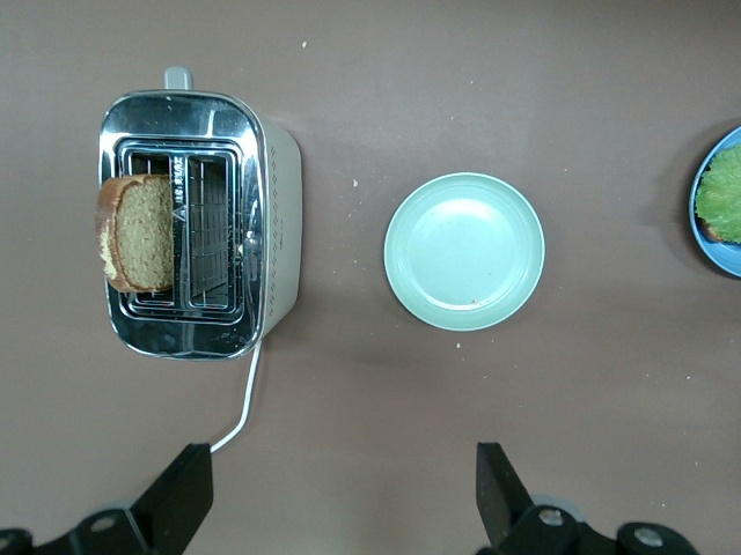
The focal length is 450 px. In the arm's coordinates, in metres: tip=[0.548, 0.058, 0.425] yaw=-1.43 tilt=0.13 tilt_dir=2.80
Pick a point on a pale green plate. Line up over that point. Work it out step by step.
Pale green plate: at (464, 251)
Where the gripper would land: (384, 267)
Error right in the picture ≈ 0.102 m
Error up in the picture ≈ 0.016 m
Picture right, in the arm's axes = (cos(yaw), sin(yaw)) = (cos(-1.43), sin(-1.43)) = (0.140, -0.990)
Picture up, in the arm's axes = (-sin(yaw), cos(yaw)) = (0.990, 0.140)
Move = error right × picture right + error up × picture up = 0.102 × (0.140, -0.990) + 0.016 × (0.990, 0.140) = (0.030, -0.099) m
Target = tip + move = (0.548, 0.058) + (0.030, -0.099) = (0.578, -0.041) m
Distance to move = √(0.030² + (-0.099)²) = 0.103 m
Lined up before the move (within 0.02 m)? 0.103 ≥ 0.02, so no
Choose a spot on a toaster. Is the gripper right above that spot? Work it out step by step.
Toaster: at (229, 162)
Where the gripper would land: (384, 267)
Error right in the picture ≈ -0.128 m
Error up in the picture ≈ 0.122 m
Picture right, in the arm's axes = (cos(yaw), sin(yaw)) = (cos(-1.43), sin(-1.43)) = (0.140, -0.990)
Picture up, in the arm's axes = (-sin(yaw), cos(yaw)) = (0.990, 0.140)
Move = error right × picture right + error up × picture up = -0.128 × (0.140, -0.990) + 0.122 × (0.990, 0.140) = (0.103, 0.144) m
Target = tip + move = (0.548, 0.058) + (0.103, 0.144) = (0.651, 0.202) m
Distance to move = √(0.103² + 0.144²) = 0.177 m
Lined up (within 0.02 m)? 0.177 ≥ 0.02, so no
